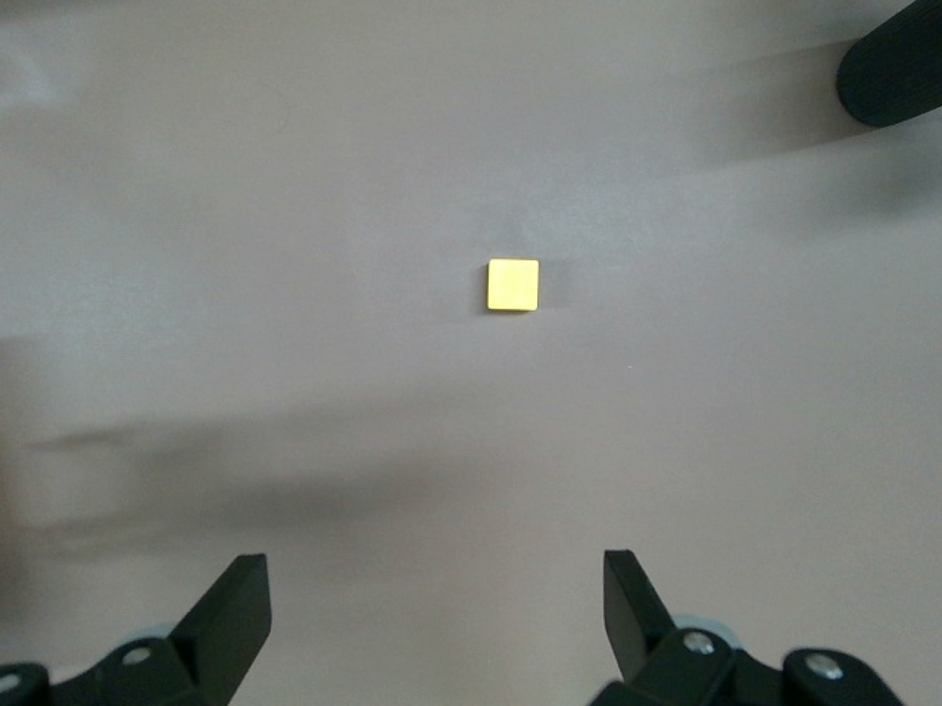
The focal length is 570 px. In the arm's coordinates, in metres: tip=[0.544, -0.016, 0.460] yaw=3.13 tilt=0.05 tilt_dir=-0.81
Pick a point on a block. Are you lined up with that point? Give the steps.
Block: pixel (514, 284)
Where the gripper would land: (475, 375)
Error right in the image ≈ 0.042 m
Error up in the image ≈ 0.097 m
Image right, in the arm's axes = (cos(yaw), sin(yaw)) = (cos(3.13), sin(3.13)) = (-1.000, 0.012)
Image up, in the arm's axes = (-sin(yaw), cos(yaw)) = (-0.012, -1.000)
Move = error right × image right + error up × image up = 0.042 × (-1.000, 0.012) + 0.097 × (-0.012, -1.000) = (-0.043, -0.096) m
Goal = tip + move = (0.544, -0.016) + (-0.043, -0.096) = (0.501, -0.112) m
Distance to move = √((-0.043)² + (-0.096)²) = 0.105 m
Lined up (within 0.02 m)? 0.105 ≥ 0.02, so no
